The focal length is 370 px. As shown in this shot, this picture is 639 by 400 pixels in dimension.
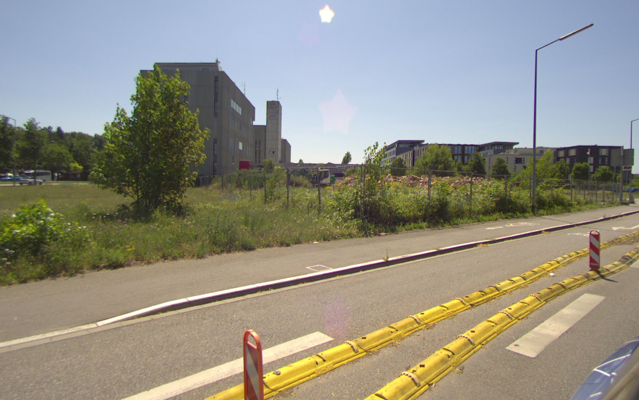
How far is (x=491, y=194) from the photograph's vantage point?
18.0m

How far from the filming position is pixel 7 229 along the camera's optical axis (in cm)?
562

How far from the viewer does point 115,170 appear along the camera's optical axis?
13122mm

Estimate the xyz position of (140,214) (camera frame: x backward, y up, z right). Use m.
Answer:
(-11.19, -0.43, -5.50)

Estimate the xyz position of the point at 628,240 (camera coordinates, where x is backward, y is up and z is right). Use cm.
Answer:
(-1135, -115, 923)

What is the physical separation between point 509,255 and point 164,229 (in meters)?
7.85

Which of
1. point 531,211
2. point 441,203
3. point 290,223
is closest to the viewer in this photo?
point 290,223

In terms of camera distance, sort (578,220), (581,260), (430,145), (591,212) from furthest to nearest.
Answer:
(430,145)
(591,212)
(578,220)
(581,260)

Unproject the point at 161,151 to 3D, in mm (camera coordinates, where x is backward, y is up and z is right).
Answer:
(-12550, 1624, -5444)

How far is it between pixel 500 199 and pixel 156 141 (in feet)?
49.6

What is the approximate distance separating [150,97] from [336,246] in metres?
8.88

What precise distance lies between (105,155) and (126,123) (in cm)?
184

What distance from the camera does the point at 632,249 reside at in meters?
9.37

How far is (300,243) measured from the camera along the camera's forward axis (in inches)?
345

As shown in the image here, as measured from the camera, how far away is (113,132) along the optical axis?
41.2ft

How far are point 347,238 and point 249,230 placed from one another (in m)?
2.54

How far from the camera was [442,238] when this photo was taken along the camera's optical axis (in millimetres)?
10359

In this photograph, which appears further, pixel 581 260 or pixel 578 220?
pixel 578 220

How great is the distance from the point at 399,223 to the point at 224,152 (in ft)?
231

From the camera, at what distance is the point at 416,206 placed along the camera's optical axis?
1312cm

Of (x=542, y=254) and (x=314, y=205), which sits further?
(x=314, y=205)

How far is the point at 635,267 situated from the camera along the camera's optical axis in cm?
731

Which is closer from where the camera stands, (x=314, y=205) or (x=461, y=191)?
(x=314, y=205)
